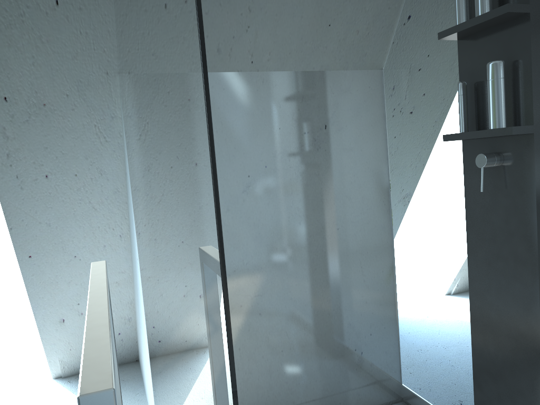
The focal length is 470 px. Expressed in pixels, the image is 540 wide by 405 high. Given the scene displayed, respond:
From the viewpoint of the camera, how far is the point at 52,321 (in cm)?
217

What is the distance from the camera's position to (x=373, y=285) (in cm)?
190

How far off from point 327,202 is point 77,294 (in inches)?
47.5

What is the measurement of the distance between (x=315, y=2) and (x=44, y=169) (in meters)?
1.11

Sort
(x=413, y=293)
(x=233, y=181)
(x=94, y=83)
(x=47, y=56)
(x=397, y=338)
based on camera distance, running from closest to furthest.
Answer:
(x=47, y=56) → (x=94, y=83) → (x=233, y=181) → (x=413, y=293) → (x=397, y=338)

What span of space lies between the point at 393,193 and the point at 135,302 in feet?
4.25

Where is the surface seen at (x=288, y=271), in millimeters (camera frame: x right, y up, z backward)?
(69, -260, -1769)

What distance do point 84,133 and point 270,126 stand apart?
0.65m

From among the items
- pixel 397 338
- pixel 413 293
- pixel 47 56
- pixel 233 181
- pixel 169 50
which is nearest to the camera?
pixel 169 50

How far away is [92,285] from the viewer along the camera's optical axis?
766 millimetres

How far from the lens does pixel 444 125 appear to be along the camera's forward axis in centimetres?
156

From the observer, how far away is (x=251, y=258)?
1716 mm

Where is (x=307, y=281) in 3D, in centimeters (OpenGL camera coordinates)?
(15, -31, -180)

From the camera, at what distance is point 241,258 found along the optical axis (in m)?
1.70

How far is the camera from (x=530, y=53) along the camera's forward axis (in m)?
1.16

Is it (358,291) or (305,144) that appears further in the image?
(358,291)

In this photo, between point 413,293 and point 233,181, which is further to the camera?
point 413,293

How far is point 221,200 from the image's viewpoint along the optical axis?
1666mm

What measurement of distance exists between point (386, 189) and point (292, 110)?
510 millimetres

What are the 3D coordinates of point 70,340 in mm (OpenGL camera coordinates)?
(-980, -681, -2301)

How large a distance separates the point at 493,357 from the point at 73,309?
176 centimetres

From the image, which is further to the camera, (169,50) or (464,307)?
(464,307)

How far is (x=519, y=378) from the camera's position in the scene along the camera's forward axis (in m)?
1.31
